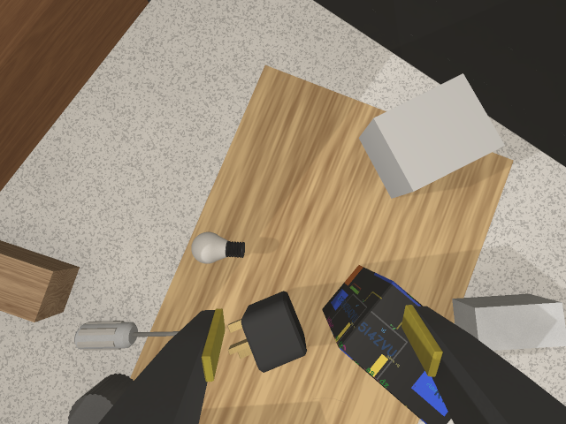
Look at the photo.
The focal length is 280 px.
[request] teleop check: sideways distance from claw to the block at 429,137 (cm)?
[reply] Right 10.1 cm.
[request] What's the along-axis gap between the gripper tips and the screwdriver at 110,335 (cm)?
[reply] 10.3 cm.
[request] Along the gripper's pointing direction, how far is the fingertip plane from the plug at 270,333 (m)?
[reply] 0.082 m.
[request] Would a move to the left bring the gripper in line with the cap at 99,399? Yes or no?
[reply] Yes.
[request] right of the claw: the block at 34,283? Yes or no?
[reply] No.
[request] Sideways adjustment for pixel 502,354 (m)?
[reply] Right 0.178 m.
